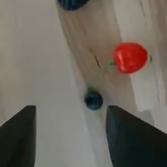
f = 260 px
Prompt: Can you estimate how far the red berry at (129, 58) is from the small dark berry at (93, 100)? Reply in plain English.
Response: The red berry at (129, 58) lies at a distance from the small dark berry at (93, 100) of about 4.4 cm.

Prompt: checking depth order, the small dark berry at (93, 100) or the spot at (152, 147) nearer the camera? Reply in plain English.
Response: The small dark berry at (93, 100) and the spot at (152, 147) differ in depth, and the closer of them is the spot at (152, 147).

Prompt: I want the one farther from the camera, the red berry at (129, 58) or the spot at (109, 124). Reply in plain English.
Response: In terms of distance to the camera, between the red berry at (129, 58) and the spot at (109, 124) the larger belongs to the red berry at (129, 58).

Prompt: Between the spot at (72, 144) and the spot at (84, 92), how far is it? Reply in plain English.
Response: A straight line from the spot at (84, 92) to the spot at (72, 144) would be 4.7 cm long.

